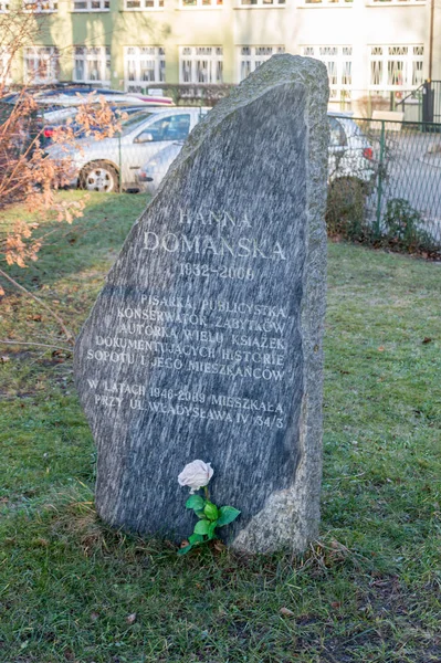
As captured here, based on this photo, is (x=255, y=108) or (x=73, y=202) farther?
(x=73, y=202)

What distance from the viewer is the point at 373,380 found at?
6.68 meters

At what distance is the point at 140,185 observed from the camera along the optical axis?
54.0ft

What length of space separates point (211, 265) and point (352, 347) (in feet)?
12.3

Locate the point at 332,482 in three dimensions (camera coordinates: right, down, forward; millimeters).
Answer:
(607, 820, 4961)

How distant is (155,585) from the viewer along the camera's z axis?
12.7 ft

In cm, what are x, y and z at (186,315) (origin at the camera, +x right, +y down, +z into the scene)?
(-15, -7, 400)

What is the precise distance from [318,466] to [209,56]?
35989 millimetres

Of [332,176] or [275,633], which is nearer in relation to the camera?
[275,633]

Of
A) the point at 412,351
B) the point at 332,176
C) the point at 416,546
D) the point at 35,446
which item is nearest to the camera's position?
the point at 416,546

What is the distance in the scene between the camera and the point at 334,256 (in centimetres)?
1148

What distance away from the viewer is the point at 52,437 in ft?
18.5

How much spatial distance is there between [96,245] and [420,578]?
27.2 ft

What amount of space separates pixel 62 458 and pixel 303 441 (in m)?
1.91

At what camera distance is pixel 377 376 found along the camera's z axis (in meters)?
6.79

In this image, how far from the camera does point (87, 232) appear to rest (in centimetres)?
1234

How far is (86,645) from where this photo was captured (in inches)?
138

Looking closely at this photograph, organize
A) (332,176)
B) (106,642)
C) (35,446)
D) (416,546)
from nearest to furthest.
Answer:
(106,642) < (416,546) < (35,446) < (332,176)

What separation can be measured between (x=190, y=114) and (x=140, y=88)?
22136mm

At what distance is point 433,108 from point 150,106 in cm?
1418

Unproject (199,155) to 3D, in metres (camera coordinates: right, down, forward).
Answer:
(-0.09, -0.75, 3.88)

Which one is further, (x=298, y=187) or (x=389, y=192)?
(x=389, y=192)

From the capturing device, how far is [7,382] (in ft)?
22.0
